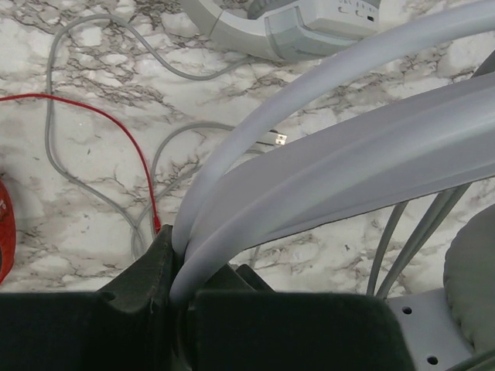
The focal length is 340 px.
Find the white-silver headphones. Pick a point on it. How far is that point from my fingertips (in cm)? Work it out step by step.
Where the fingertips would meet: pixel (187, 231), depth ≈ 14.9 cm
White-silver headphones: pixel (295, 30), depth ≈ 26.9 cm
Ahead = object depth - fingertip depth = 26.9 - 14.9 = 12.0 cm
Right of the fingertips ≈ 8.1 cm
Down from the fingertips ≈ -14.7 cm
Straight-line distance = √(ahead² + right² + down²) = √(12.0² + 8.1² + (-14.7)²) = 20.6 cm
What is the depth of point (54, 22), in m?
0.324
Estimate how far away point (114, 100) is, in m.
0.352
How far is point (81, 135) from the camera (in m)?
0.359
